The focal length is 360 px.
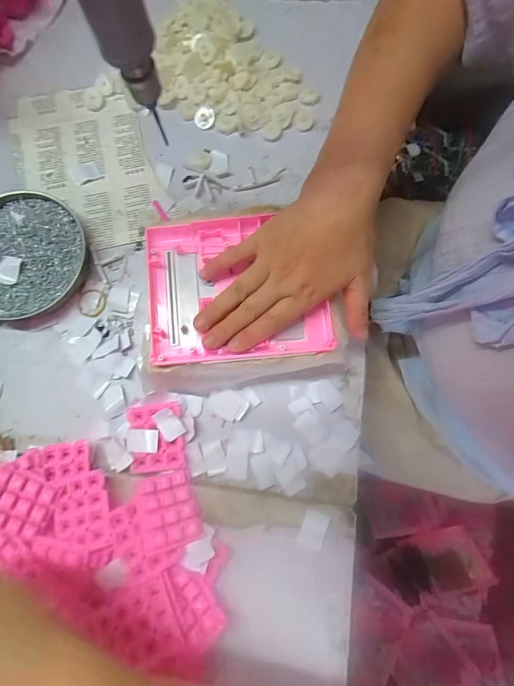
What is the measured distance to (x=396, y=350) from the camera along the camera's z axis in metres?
0.44

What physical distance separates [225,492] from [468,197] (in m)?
0.31

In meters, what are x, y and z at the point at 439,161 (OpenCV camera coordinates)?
(0.350, -0.351, 0.725)

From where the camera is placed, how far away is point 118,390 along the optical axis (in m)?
0.35

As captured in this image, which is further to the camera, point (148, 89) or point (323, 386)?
point (323, 386)

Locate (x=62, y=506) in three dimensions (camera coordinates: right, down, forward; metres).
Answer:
(-0.169, 0.141, 0.303)

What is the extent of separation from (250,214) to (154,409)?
0.21 meters

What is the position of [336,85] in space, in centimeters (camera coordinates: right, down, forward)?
(9.0, -29.6, 41.8)

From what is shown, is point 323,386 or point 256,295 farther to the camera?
point 323,386

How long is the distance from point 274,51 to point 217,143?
0.14 metres

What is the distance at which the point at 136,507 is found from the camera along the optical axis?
30.2 centimetres

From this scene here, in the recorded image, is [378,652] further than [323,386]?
Yes

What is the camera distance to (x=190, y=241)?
1.121 ft

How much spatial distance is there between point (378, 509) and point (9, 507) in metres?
0.87

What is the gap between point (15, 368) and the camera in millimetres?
346

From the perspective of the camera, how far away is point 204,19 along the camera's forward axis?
419 mm

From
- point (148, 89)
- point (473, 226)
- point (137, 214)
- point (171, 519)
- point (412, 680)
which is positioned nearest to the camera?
point (148, 89)

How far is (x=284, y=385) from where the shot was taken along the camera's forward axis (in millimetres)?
357

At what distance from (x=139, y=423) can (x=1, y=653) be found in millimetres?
181

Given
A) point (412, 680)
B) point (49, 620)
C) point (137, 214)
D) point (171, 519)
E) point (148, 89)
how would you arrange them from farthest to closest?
1. point (412, 680)
2. point (137, 214)
3. point (171, 519)
4. point (148, 89)
5. point (49, 620)

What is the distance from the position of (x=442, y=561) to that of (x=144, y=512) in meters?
0.87

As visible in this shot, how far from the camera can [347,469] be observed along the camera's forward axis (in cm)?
34.6

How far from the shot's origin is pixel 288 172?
39.9cm
